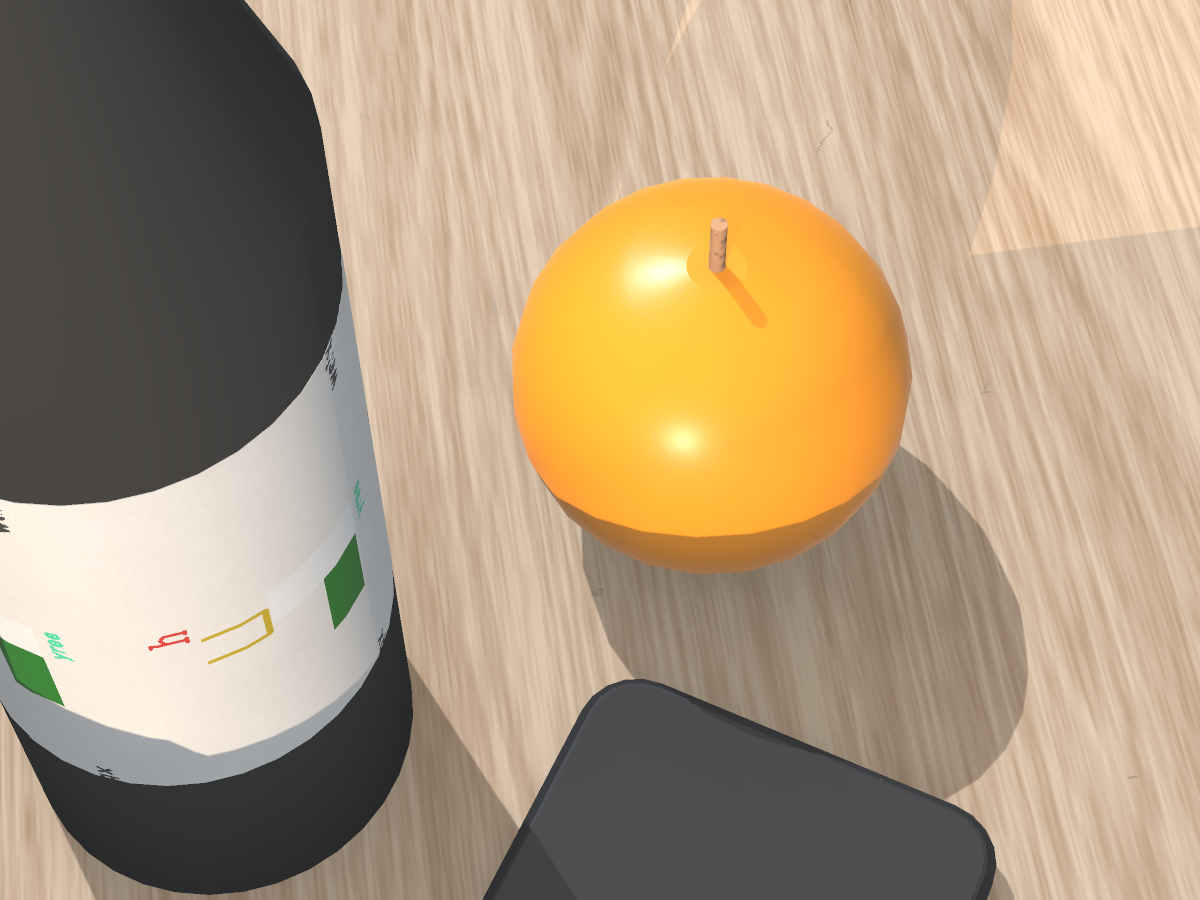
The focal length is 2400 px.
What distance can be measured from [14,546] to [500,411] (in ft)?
0.475

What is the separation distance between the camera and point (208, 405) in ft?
0.861

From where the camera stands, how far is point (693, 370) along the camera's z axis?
351 mm

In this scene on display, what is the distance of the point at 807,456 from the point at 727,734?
0.047m

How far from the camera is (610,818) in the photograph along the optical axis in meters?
0.363

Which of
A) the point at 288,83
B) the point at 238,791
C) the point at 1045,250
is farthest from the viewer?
the point at 1045,250

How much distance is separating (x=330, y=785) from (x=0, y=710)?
6.5cm

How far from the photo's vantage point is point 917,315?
423mm

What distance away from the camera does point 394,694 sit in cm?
36.0

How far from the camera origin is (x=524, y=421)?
0.372 meters

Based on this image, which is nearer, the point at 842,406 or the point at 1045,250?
the point at 842,406

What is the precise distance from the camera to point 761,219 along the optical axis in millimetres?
363

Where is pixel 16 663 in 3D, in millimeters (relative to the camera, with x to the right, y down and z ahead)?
(-75, 28, 310)

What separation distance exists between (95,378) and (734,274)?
13.0 centimetres

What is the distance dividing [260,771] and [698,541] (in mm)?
75

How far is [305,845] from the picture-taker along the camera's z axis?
0.361 metres

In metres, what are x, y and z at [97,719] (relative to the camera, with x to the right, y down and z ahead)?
(-0.066, 0.036, 0.316)

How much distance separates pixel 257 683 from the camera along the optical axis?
31.5 centimetres

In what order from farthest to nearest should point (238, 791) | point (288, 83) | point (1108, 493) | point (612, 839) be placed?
point (1108, 493) → point (612, 839) → point (238, 791) → point (288, 83)

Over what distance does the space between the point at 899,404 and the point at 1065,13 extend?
12.8cm

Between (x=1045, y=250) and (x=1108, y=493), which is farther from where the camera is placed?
(x=1045, y=250)

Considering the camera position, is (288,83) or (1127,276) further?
(1127,276)

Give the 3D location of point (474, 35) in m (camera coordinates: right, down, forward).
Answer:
(-0.024, -0.079, 0.459)
